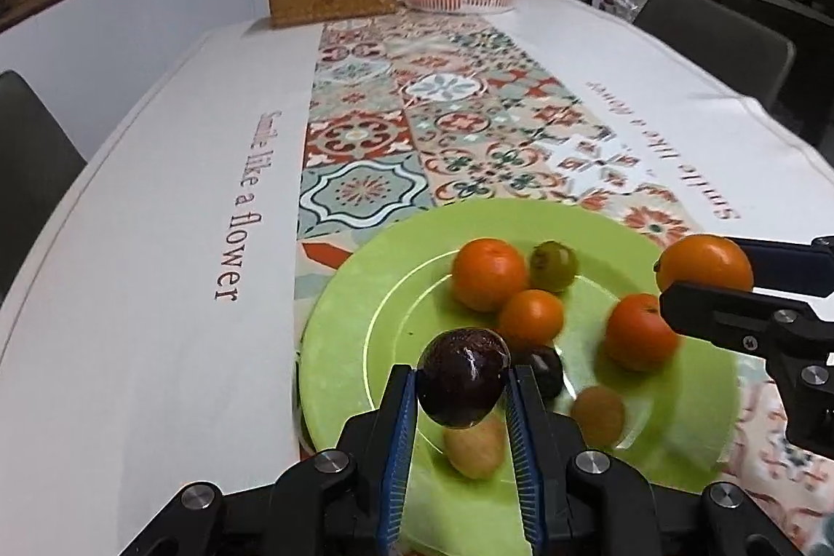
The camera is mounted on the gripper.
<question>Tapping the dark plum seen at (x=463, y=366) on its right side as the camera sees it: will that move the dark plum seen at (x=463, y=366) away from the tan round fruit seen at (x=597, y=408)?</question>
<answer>yes</answer>
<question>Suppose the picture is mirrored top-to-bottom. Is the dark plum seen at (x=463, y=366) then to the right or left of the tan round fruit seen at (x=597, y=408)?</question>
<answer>left</answer>
